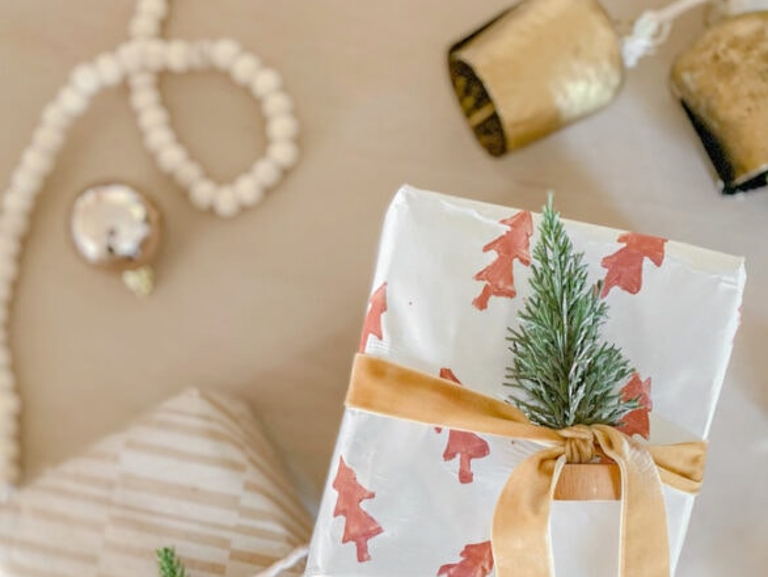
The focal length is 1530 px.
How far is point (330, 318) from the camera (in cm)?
63.1
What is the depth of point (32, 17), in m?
0.65
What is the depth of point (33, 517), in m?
0.59
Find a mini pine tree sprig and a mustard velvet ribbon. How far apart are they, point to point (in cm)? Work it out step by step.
Mini pine tree sprig: pixel (564, 340), depth ~ 48.4 cm
Mustard velvet ribbon: pixel (537, 493), depth ~ 49.1 cm
Difference across the image ~ 5.0 cm
Depth difference = 49.1 - 48.4 = 0.7 cm
Total distance = sqrt(difference across the image**2 + depth difference**2) = sqrt(5.0**2 + 0.7**2) = 5.0 cm
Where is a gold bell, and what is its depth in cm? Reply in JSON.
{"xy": [758, 99], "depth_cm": 57.0}
